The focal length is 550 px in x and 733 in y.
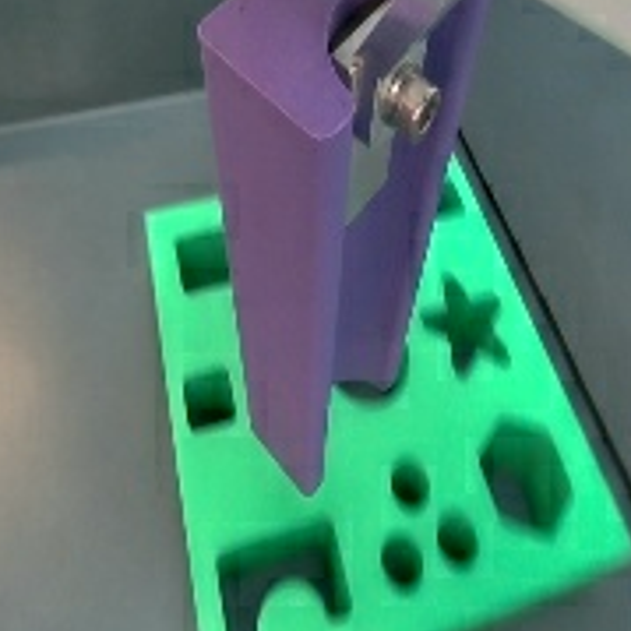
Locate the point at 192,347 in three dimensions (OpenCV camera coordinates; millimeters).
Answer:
(-73, 14, 324)

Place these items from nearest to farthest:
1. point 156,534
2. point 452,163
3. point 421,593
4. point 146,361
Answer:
point 421,593, point 156,534, point 146,361, point 452,163

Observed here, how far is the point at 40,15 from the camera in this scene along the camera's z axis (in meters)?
0.41

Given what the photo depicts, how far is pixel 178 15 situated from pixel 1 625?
13.82 inches

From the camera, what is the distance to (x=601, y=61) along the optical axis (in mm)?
408

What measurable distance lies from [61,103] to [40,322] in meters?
0.16

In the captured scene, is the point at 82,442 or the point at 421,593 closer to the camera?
the point at 421,593

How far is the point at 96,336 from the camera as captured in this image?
37.5 centimetres

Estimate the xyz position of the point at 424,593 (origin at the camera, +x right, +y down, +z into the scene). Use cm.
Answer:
(5.4, 10.5, 28.6)

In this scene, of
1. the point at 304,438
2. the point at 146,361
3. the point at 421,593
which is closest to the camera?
the point at 304,438

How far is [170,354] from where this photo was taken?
32.1 centimetres

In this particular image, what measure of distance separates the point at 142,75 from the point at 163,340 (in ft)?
0.73

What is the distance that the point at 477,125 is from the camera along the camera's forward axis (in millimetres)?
484

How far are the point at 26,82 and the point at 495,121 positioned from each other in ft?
1.29

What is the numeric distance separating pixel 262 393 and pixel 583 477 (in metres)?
0.21

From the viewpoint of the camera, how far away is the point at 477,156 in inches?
18.94

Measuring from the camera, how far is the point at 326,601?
317mm

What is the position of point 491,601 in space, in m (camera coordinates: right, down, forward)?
(0.088, 0.108, 0.289)

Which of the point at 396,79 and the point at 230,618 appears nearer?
the point at 396,79

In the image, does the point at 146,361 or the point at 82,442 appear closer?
the point at 82,442

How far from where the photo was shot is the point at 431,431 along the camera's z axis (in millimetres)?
322

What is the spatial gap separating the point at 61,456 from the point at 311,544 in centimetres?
16.1

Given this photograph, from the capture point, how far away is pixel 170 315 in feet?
1.09
